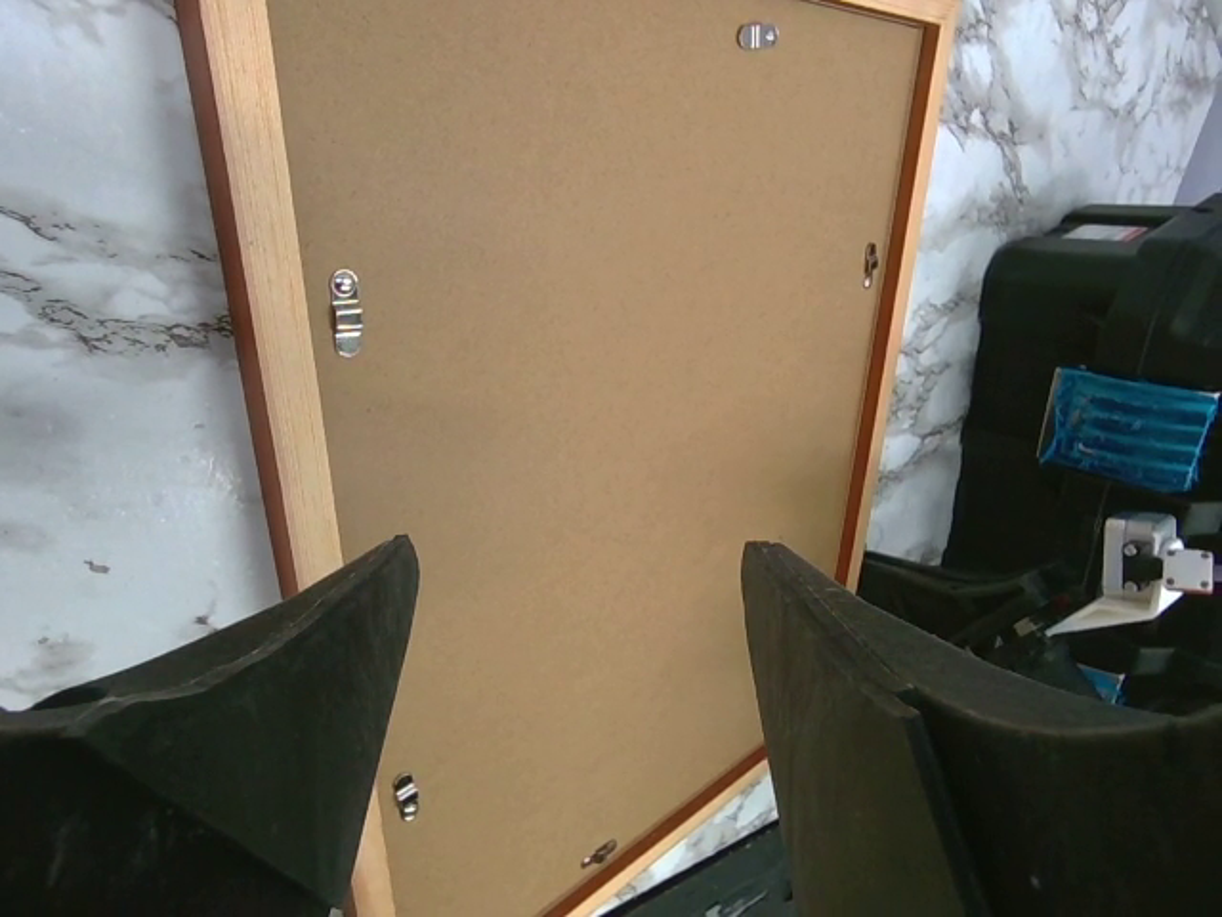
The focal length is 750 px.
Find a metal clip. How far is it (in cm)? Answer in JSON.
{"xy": [346, 291], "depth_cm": 20.7}
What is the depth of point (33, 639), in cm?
19.0
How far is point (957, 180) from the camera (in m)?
0.437
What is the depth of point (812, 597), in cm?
10.9
